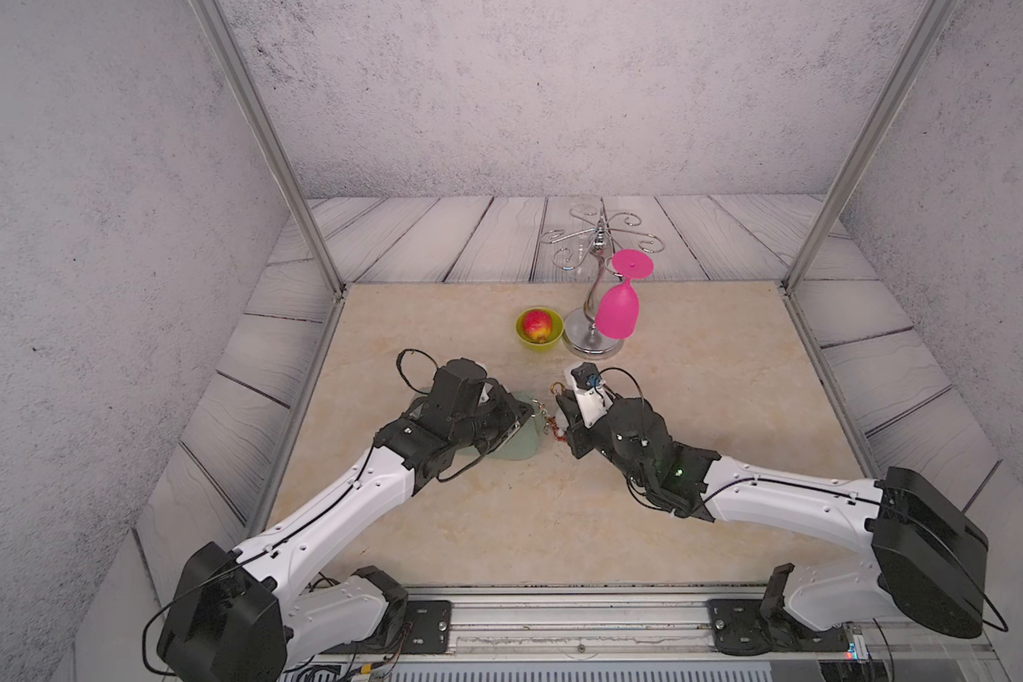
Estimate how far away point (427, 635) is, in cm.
73.3
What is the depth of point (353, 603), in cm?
58.7
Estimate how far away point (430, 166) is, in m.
1.024
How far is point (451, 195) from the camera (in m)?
1.076
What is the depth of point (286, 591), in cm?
42.1
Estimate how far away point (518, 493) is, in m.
0.894
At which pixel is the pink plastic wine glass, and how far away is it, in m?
(618, 307), 0.911 m
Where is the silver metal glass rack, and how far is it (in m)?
(599, 230), 0.906 m
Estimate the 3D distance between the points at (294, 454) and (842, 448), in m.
1.077
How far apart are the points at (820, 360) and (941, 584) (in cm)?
80.3
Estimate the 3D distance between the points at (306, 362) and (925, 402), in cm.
126.2
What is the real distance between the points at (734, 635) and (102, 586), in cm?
86.8
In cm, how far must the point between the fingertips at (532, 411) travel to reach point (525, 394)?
2.9
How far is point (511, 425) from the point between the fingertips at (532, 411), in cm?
10.7
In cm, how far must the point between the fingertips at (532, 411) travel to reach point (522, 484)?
18.2
